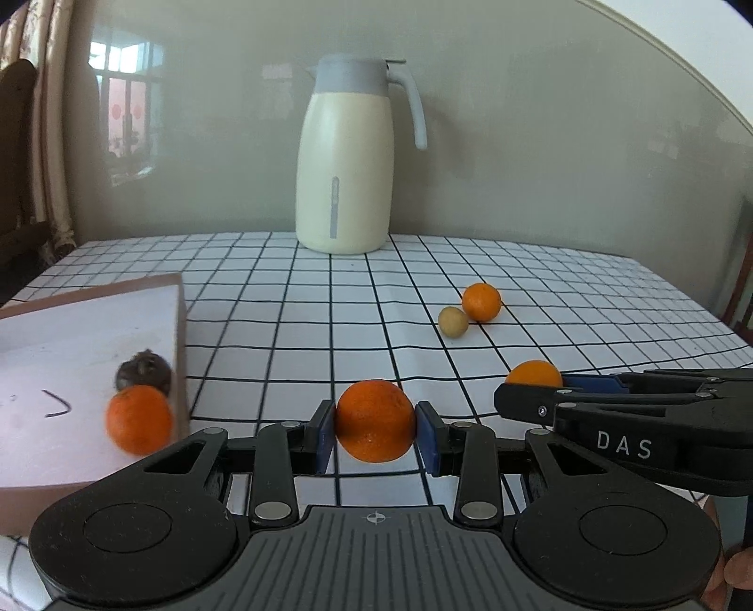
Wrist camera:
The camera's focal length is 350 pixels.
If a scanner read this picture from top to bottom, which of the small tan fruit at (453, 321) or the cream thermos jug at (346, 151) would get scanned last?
the small tan fruit
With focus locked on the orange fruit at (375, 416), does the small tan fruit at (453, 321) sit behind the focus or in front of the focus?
behind the focus
